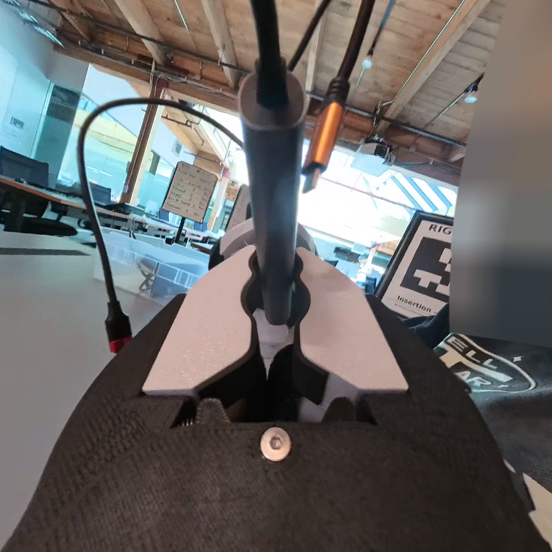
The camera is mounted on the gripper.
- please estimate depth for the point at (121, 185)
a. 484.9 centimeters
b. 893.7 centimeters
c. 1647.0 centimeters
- a
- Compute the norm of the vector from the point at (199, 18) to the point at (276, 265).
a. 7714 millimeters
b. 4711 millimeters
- b
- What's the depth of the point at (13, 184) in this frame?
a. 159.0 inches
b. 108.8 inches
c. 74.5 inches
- c
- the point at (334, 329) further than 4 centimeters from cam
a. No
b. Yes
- b
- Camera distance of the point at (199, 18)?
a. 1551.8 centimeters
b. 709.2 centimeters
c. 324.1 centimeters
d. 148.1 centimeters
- c
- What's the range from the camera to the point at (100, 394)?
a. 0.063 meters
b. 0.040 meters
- a
